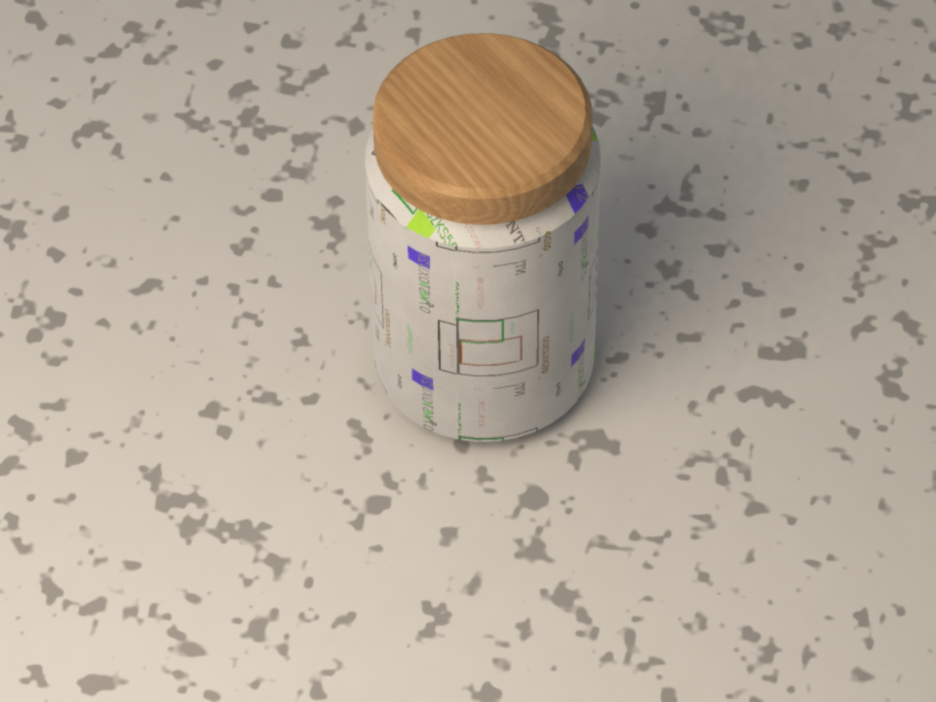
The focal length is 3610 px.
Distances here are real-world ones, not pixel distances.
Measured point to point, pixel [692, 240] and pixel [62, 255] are 0.196 metres apart.
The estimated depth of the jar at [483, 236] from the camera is 0.996 metres.
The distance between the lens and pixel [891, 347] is 1.096 metres.
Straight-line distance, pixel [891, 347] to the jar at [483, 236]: 0.163 metres.
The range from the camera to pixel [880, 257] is 1.117 metres.
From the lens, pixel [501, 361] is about 1.038 metres away.
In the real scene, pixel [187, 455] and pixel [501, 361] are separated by 0.104 metres, point to point.
